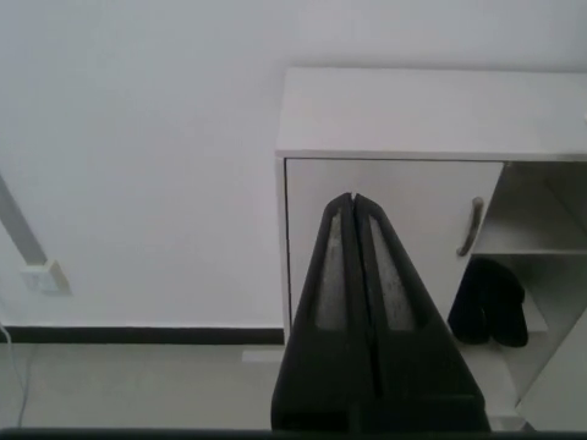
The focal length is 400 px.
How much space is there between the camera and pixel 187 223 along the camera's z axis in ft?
2.680

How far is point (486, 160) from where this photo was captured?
40.4 cm

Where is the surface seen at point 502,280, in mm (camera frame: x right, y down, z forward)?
(408, 118, 752)

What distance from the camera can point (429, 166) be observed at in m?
0.406

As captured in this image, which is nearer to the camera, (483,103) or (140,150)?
(483,103)

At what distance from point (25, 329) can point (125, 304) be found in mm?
295

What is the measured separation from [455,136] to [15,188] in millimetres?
784

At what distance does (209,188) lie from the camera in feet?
2.502

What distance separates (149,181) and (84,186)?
12.4 centimetres

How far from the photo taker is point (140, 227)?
831 millimetres

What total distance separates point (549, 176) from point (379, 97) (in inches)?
16.98

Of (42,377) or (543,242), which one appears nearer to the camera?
(543,242)

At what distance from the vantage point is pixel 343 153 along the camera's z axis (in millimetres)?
394

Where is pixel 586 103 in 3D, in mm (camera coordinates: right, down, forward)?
(386, -154, 501)

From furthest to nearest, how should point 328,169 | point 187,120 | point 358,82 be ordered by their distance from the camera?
point 187,120
point 358,82
point 328,169

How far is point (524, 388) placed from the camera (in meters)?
0.776

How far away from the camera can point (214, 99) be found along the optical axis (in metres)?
0.657

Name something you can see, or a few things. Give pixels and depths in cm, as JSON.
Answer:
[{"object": "shelf", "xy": [548, 232], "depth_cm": 60.9}]
